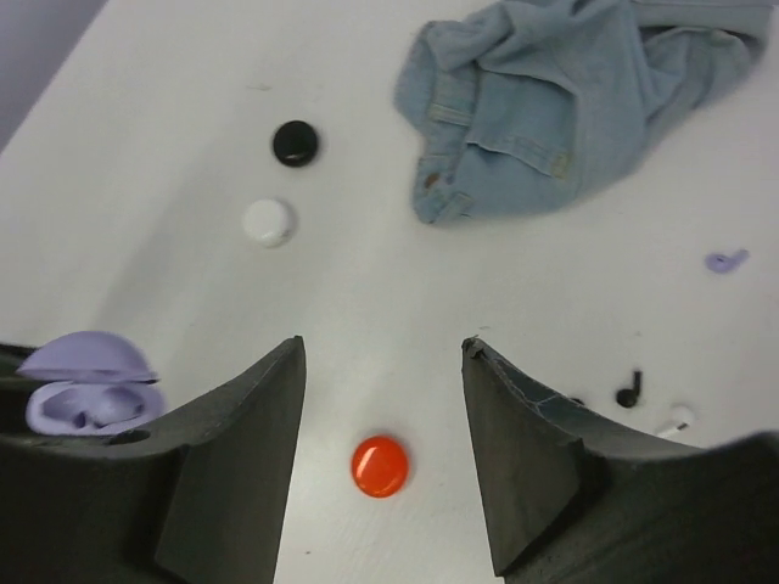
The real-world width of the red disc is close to 0.05 m.
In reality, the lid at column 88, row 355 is 0.02 m wide.
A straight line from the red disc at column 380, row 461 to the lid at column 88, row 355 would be 0.26 m long.
